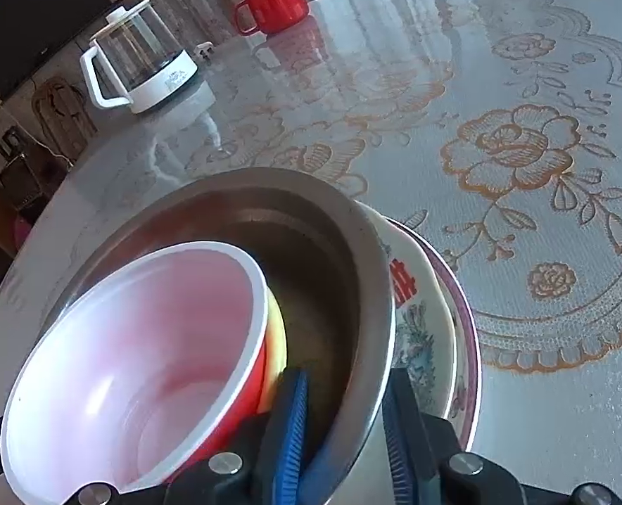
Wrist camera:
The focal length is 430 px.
pixel (215,118)-pixel (180,176) closer to camera = Pixel (180,176).
pixel (551,476)/pixel (146,164) closer to camera = Pixel (551,476).
pixel (541,84) observed depth = 10.5 inches.
estimated depth of pixel (418,189) = 9.8 inches.
viewer distance to pixel (433,384) = 5.0 inches.
direct distance pixel (215,118)–pixel (433,384) = 17.1 inches.
